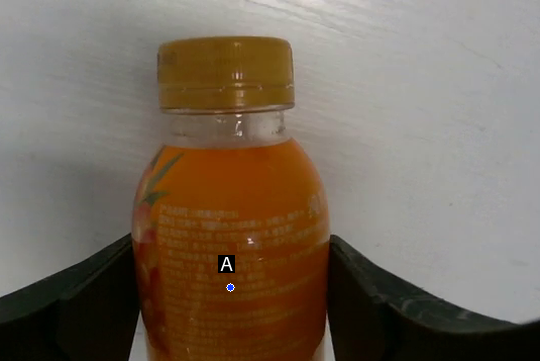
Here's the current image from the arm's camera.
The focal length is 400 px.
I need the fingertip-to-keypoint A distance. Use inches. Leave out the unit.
1.8

